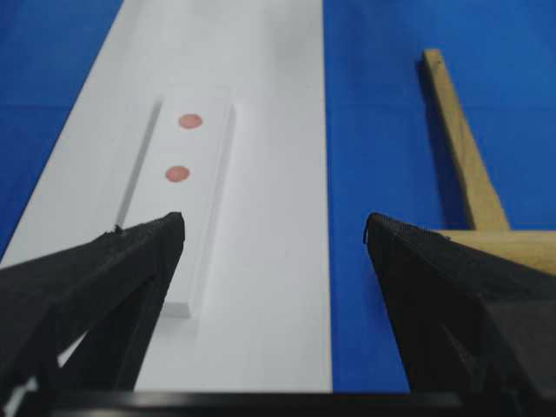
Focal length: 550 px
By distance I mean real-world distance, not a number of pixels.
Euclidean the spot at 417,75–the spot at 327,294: 26.9 cm
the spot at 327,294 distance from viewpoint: 35.5 cm
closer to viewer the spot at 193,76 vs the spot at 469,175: The spot at 469,175
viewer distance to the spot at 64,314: 9.4 cm
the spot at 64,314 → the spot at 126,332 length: 4.1 cm
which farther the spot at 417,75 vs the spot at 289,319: The spot at 417,75
